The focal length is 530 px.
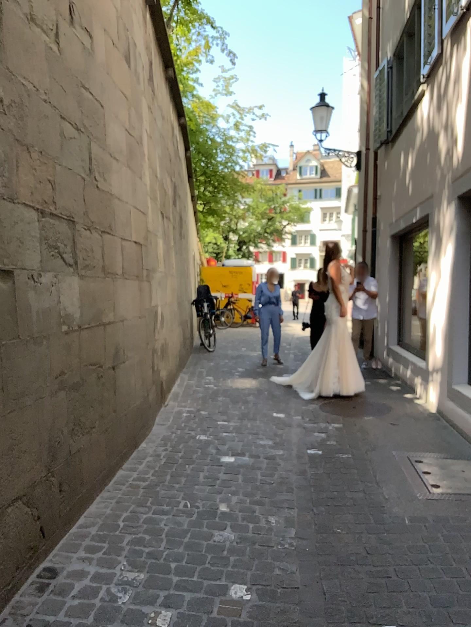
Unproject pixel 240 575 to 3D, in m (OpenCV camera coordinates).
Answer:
(0.02, 1.17, 2.35)

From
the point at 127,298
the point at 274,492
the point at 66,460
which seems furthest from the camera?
the point at 127,298

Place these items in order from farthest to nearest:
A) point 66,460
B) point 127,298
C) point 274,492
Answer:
point 127,298 > point 274,492 > point 66,460

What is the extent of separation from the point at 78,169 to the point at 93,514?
194 centimetres

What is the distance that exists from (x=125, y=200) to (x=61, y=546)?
2.45 m

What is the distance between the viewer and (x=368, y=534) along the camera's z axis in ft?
8.93

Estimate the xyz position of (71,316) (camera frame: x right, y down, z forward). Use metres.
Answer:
(-0.89, 0.02, 2.85)

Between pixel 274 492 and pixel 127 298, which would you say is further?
pixel 127 298

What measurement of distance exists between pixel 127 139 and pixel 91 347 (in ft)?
6.22

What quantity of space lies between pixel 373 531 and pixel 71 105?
2839 millimetres

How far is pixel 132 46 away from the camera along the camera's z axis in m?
4.55

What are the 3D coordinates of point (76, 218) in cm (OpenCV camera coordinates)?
(-90, -53, 297)

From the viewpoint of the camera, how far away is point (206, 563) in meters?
2.43

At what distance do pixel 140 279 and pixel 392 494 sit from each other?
8.18ft

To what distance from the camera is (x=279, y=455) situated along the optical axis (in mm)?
3932

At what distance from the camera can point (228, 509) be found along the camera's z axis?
299 centimetres

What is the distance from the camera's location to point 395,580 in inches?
90.9

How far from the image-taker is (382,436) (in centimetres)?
439

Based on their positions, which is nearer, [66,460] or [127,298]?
[66,460]

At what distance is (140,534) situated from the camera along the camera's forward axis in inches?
105

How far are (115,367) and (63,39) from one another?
2.02 m

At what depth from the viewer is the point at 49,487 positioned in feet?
8.22
